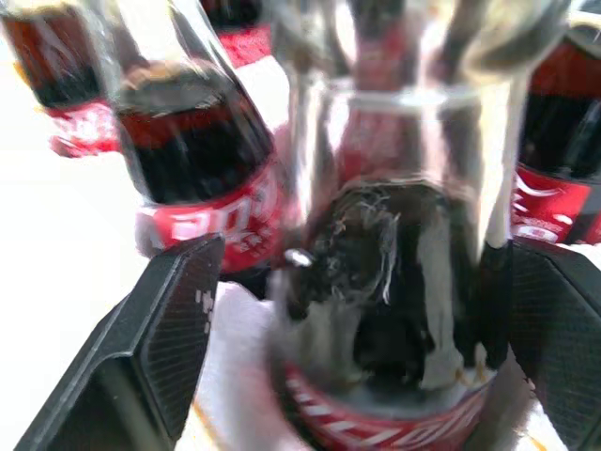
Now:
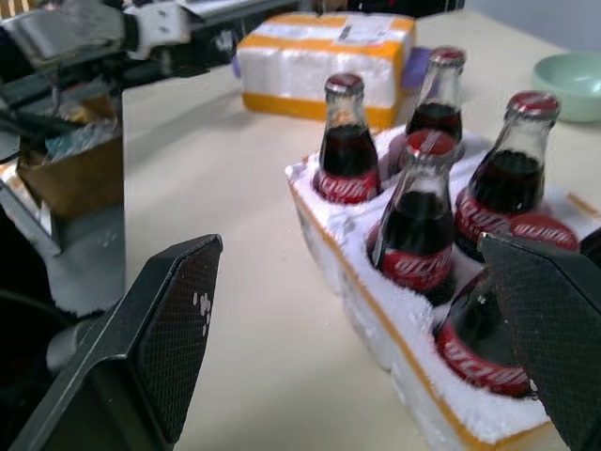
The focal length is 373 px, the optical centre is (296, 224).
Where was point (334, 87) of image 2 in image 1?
out of view
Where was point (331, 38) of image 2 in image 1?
out of view
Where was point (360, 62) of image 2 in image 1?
out of view
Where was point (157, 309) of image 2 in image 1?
on the gripper
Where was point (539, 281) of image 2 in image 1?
on the gripper
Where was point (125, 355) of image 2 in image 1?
on the gripper
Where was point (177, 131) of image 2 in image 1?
out of view
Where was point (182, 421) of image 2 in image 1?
on the gripper
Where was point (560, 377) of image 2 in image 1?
on the gripper
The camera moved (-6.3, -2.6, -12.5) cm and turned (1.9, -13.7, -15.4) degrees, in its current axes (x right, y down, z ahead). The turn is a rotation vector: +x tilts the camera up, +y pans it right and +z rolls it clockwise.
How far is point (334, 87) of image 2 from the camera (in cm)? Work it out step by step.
Match in image 1: out of view, so can't triangulate
Depth ≈ 25.8 cm
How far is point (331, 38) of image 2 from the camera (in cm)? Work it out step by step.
Match in image 1: out of view, so can't triangulate
Depth ≈ 53.2 cm
